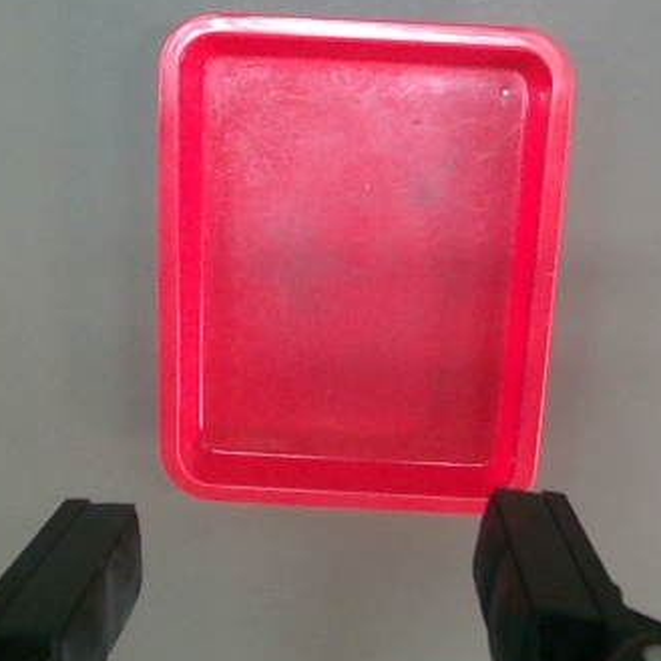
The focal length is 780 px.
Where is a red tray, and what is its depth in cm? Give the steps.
Location: (362, 175)
Endpoints: (346, 505), (369, 23)
Apparent size = √((369 − 346)² + (505 − 23)²) = 483 px
Actual size ≈ 33.1 cm
Distance = focal length × actual size ÷ apparent size = 780 × 33.1 ÷ 483 = 53.5 cm
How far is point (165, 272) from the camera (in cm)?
52.5
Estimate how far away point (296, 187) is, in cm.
53.6
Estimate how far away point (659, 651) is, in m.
0.130
